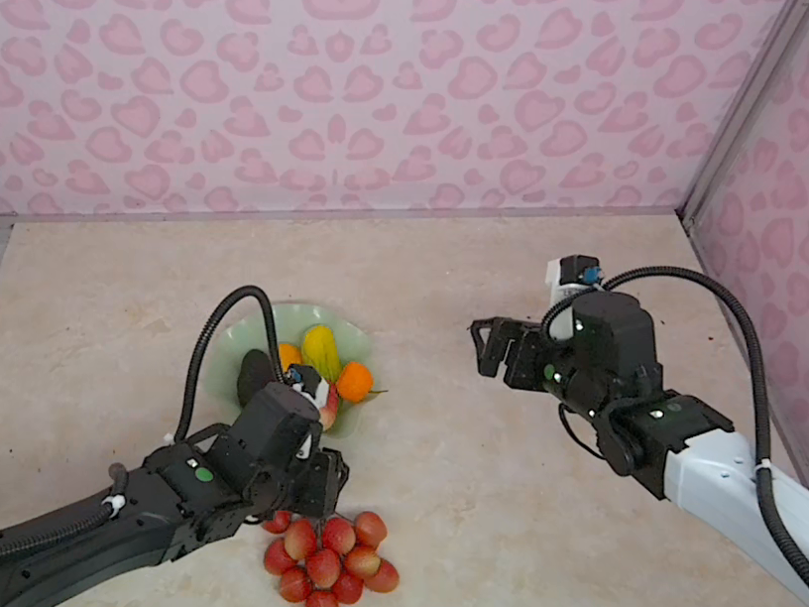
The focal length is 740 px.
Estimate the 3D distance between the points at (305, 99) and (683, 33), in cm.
53.1
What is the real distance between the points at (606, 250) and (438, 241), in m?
0.276
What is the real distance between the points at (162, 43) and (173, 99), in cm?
9.3
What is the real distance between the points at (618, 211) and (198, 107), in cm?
71.9
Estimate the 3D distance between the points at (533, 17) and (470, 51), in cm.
9.3
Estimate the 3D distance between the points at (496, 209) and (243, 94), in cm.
47.9
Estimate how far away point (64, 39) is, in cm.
102.2
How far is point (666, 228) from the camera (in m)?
1.225
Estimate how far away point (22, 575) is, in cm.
46.9
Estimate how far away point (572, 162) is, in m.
1.198
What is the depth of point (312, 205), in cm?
125.4
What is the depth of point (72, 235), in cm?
122.1
